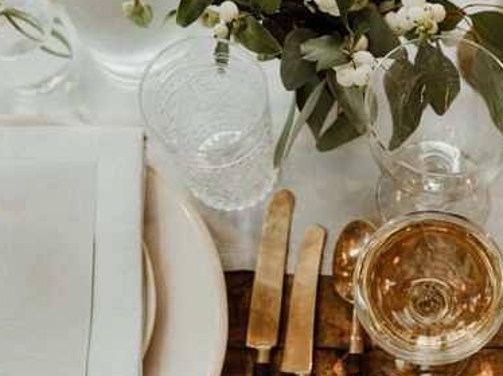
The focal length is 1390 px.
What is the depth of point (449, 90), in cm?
93.0
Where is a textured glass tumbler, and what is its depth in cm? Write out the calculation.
Location: (213, 120)
Edge pixels: (179, 42), (249, 206)
Size in pixels = sqrt((249 - 179)**2 + (206 - 42)**2) = 178 px
True size ~ 12.5 cm
Distance = focal length * true size / size in pixels = 1390 * 12.5 / 178 = 97.6 cm
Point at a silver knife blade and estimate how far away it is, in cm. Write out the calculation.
Location: (271, 273)
Edge pixels: (260, 349), (284, 191)
Size in pixels = sqrt((284 - 260)**2 + (349 - 191)**2) = 160 px
True size ~ 11.2 cm
Distance = focal length * true size / size in pixels = 1390 * 11.2 / 160 = 97.3 cm
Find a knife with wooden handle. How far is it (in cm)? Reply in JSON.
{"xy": [265, 337], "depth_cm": 95.9}
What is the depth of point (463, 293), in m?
0.971
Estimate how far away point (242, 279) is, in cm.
97.8
